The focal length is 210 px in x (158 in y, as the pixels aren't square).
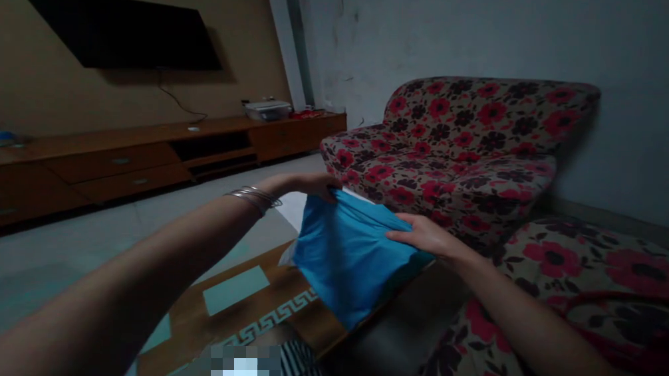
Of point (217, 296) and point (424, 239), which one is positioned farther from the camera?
point (217, 296)

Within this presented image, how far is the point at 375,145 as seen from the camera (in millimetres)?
1282

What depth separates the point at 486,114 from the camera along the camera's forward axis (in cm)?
99.6

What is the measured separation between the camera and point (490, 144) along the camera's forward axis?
40.07 inches

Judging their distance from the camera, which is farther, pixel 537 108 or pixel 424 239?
pixel 537 108

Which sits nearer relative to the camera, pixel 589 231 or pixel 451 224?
pixel 589 231

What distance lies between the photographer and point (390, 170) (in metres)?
1.055

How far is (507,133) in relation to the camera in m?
0.930

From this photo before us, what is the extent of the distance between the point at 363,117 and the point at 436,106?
91.5cm

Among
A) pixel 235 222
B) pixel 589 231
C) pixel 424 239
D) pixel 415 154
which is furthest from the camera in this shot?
pixel 415 154

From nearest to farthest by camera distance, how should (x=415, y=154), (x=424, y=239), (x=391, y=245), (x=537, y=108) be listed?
(x=424, y=239) < (x=391, y=245) < (x=537, y=108) < (x=415, y=154)

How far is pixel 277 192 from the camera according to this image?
309 millimetres

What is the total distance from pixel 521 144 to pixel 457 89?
554 millimetres

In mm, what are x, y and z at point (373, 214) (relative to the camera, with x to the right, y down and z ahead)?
(67, 59, 349)

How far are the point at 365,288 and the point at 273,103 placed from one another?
233.0cm

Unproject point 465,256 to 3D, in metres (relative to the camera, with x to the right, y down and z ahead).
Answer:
(0.169, 0.118, 0.246)

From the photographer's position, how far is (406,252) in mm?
301

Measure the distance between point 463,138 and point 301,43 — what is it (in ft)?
6.537

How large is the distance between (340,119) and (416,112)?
111.4 centimetres

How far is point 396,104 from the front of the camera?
54.07 inches

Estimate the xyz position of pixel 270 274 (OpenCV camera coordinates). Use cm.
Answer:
(-23.9, 43.9, 85.3)

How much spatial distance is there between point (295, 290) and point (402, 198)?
66.6cm

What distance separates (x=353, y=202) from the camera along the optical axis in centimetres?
38.0
